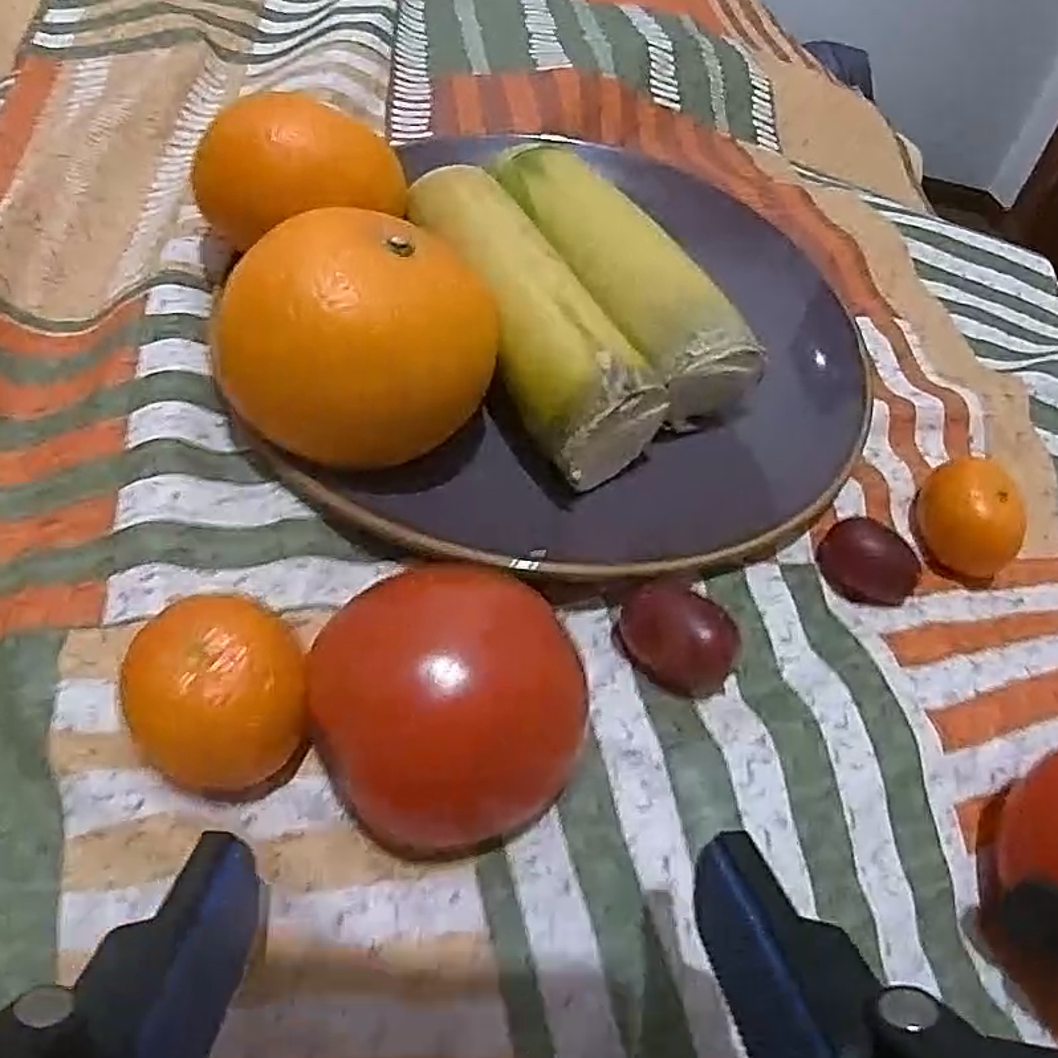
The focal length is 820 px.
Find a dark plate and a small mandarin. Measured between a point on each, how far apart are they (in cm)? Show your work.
Dark plate: at (797, 446), depth: about 20.9 cm
Small mandarin: at (210, 691), depth: about 13.7 cm
Offset in the image plane: about 14.8 cm
Depth offset = 20.9 - 13.7 = 7.2 cm
Straight-line distance = sqrt(offset in the image plane^2 + depth offset^2) = sqrt(14.8^2 + 7.2^2) = 16.5 cm
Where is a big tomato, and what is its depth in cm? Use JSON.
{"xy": [448, 704], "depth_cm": 12.4}
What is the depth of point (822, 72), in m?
0.429
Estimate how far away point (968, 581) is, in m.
0.208
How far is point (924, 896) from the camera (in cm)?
15.1
